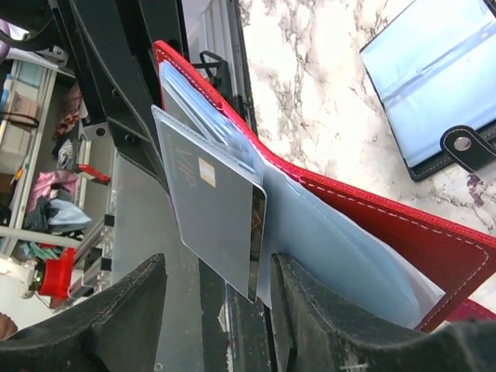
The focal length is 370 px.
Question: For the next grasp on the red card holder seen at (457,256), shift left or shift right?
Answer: To bring the tool in line with the red card holder seen at (457,256), nudge it right.

